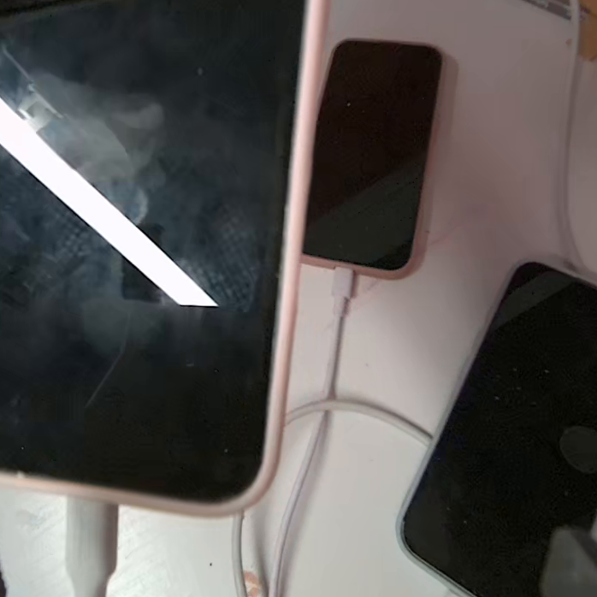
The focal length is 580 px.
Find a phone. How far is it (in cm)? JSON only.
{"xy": [558, 381], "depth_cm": 27.8}
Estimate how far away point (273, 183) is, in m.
0.10
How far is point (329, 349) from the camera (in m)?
0.32
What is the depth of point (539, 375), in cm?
28.1
